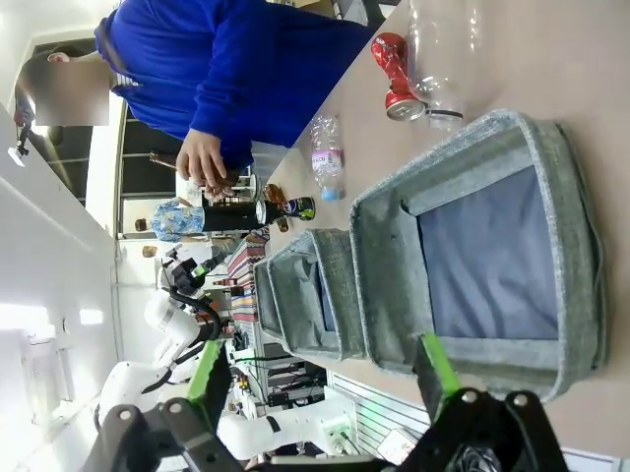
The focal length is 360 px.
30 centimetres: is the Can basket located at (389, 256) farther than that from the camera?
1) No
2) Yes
2)
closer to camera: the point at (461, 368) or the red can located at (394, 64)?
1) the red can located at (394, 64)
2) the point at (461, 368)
2)
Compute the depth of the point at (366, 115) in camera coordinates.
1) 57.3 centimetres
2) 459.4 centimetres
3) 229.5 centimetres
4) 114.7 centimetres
1)
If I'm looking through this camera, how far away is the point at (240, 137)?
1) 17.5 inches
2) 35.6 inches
2)
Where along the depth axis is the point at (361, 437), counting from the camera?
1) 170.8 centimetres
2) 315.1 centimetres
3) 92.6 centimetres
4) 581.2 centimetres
3)
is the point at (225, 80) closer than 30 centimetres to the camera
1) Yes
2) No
2)
